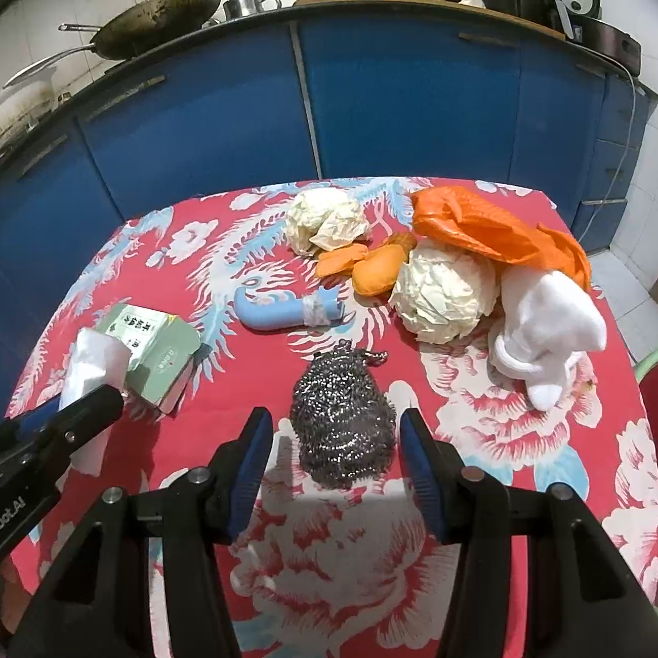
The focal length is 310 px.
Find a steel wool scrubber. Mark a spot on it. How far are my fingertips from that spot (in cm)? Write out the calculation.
Where the fingertips would meet: at (341, 421), depth ≈ 12.9 cm
Steel wool scrubber: at (341, 425), depth ≈ 11.2 cm
Ahead = object depth − fingertip depth = 11.2 − 12.9 = -1.7 cm
Right of the fingertips ≈ 0.0 cm
Down from the fingertips ≈ -0.3 cm
Total distance = √(ahead² + right² + down²) = √((-1.7)² + 0.0² + (-0.3)²) = 1.7 cm
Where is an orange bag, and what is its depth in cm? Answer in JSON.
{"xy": [493, 228], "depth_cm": 11.1}
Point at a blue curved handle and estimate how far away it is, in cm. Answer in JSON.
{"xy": [286, 309], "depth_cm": 18.1}
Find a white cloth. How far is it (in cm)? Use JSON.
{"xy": [549, 324], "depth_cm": 10.8}
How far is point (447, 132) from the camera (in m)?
0.50
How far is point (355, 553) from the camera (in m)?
0.11
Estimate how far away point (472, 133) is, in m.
0.51
